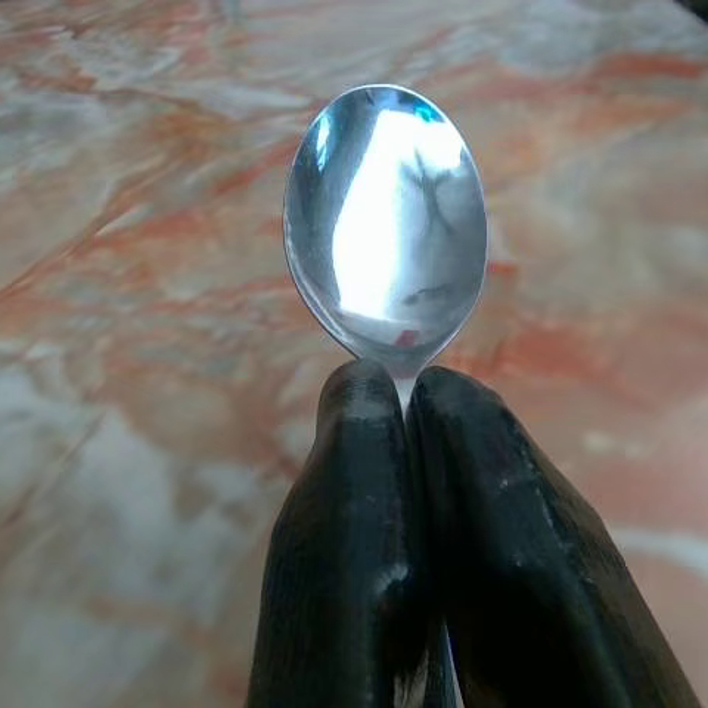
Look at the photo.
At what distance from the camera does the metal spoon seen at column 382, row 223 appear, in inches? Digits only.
4.6
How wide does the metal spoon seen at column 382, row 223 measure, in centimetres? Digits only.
4.8
